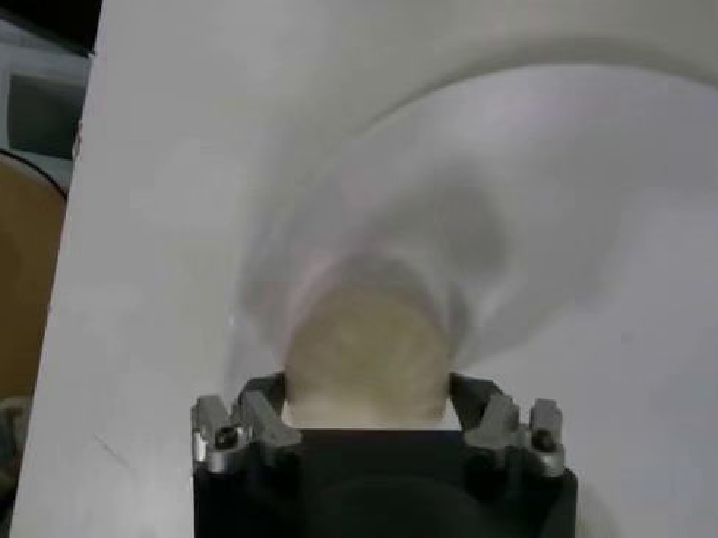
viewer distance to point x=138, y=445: 10.3 inches
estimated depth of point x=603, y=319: 9.4 inches
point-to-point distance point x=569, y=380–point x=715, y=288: 3.2 inches
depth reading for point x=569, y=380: 9.5 inches
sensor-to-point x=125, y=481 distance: 10.3 inches
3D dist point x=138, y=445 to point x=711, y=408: 11.7 inches
